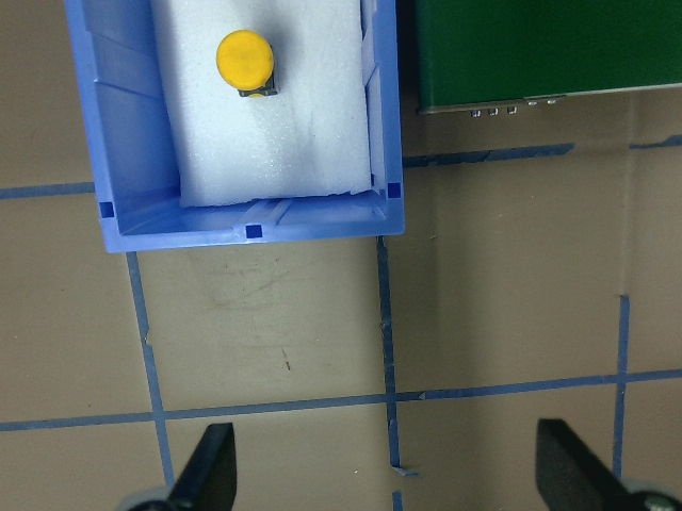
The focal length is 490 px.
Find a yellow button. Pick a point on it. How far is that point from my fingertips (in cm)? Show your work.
Where the fingertips would meet: at (382, 434), depth ≈ 16.0 cm
Yellow button: at (244, 61), depth ≈ 33.3 cm
Forward = object depth − fingertip depth = 33.3 − 16.0 = 17.3 cm
Right of the fingertips ≈ -7.9 cm
Down from the fingertips ≈ -19.0 cm
Distance = √(forward² + right² + down²) = √(17.3² + (-7.9)² + (-19.0)²) = 26.9 cm
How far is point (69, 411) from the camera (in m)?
0.506
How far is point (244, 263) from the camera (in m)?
0.475
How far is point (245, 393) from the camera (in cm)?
50.5
